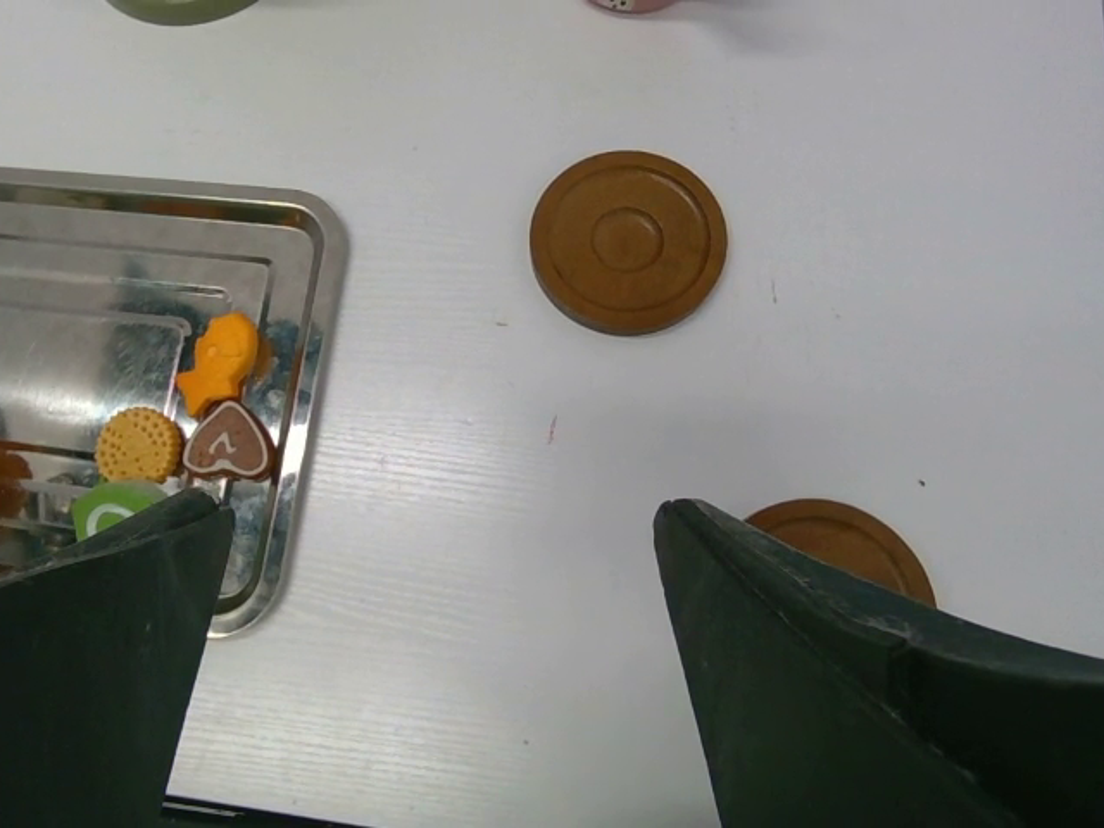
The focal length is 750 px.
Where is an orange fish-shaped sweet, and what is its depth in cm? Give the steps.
Pixel: (226, 349)
Opposite edges: (192, 415), (246, 317)
Size in pixels = √((246 − 192)² + (415 − 317)²) = 112 px
True size ≈ 6.3 cm
Distance from the camera = focal length × true size ÷ size in pixels = 750 × 6.3 ÷ 112 = 42.2 cm
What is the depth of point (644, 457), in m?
0.400
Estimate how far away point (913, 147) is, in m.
0.426
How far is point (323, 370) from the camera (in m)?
0.426
